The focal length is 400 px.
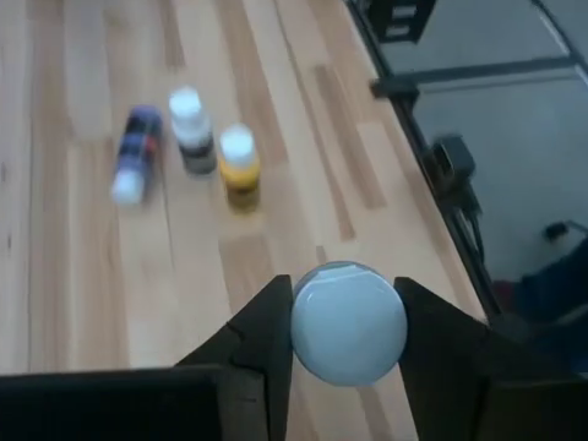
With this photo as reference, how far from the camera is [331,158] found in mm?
437

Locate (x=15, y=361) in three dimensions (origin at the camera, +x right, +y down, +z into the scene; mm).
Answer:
(-224, 114, 330)

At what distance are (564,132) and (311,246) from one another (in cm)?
162.2

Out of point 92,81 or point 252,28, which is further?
point 252,28

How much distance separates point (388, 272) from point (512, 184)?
4.161ft

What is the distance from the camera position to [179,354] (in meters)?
0.339

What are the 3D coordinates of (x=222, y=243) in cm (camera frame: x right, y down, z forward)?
(-6.8, 2.2, 38.6)

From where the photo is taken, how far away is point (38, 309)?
1.146 feet

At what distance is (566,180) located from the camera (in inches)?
56.50

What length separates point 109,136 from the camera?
0.431 metres

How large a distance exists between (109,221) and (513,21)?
6.959 feet

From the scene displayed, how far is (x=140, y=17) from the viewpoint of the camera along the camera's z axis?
512mm

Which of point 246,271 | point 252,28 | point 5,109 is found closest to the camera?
point 246,271

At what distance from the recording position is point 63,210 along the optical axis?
391 millimetres

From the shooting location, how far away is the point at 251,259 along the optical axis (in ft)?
1.246

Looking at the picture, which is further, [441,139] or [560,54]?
[560,54]

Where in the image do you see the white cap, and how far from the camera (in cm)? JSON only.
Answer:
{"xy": [298, 330], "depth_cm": 9.2}

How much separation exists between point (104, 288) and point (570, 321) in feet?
3.519
